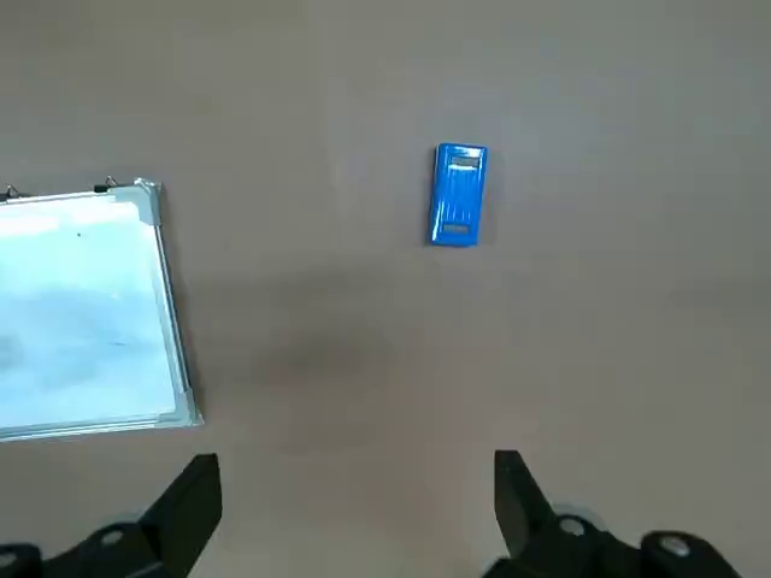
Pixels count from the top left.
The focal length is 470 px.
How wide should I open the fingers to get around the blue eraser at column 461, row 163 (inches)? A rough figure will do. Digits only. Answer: 2
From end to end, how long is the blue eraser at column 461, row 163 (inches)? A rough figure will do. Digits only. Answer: 4
